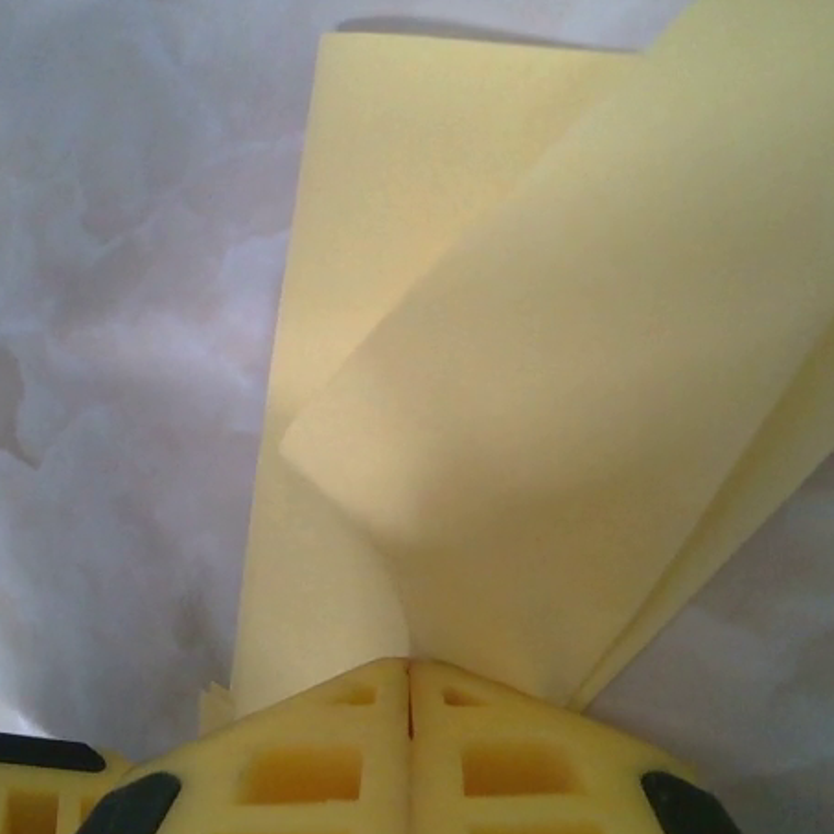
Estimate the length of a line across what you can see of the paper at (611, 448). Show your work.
True size ≈ 6.3 cm
Opposite edges: (609, 673), (617, 59)
Apparent size = √((617 − 609)² + (673 − 59)²) = 614 px
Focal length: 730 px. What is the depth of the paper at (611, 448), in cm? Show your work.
Depth = focal length × true size / apparent size = 730 × 6.3 / 614 = 7.5 cm
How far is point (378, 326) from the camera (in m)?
0.091
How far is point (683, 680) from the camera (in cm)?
7.3
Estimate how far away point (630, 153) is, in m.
0.071
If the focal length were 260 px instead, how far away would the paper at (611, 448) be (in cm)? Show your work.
Depth = focal length × true size / apparent size = 260 × 6.3 / 614 = 2.7 cm
